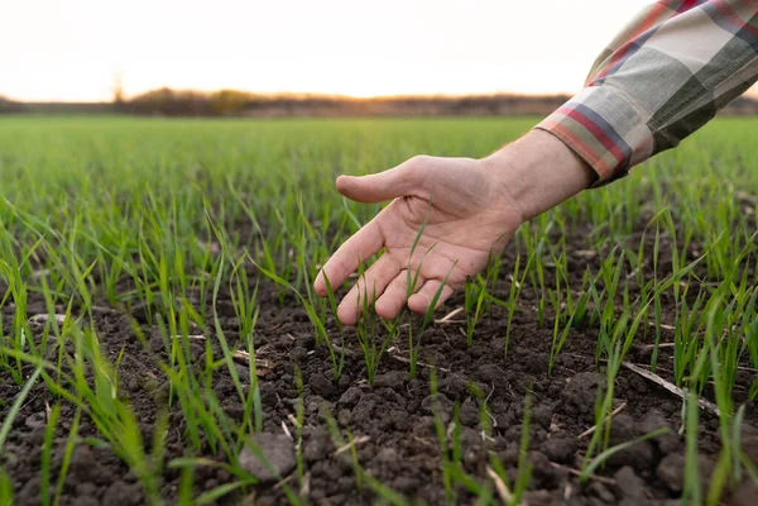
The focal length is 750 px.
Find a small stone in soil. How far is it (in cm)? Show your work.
Pixel: (272, 456)
Edge pixels: (240, 464), (293, 450)
Apparent size = √((293 - 240)² + (464 - 450)²) = 55 px
Real size ≈ 3.8 cm
Distance = focal length × real size / apparent size = 750 × 3.8 / 55 = 51.8 cm
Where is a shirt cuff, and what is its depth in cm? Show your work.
Pixel: (603, 132)
Edge pixels: (561, 106), (648, 157)
Apparent size = √((648 - 561)² + (157 - 106)²) = 101 px
Real size ≈ 10.3 cm
Distance = focal length × real size / apparent size = 750 × 10.3 / 101 = 76.5 cm
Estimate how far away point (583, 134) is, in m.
0.76
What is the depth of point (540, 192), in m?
0.77
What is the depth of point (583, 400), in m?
0.58
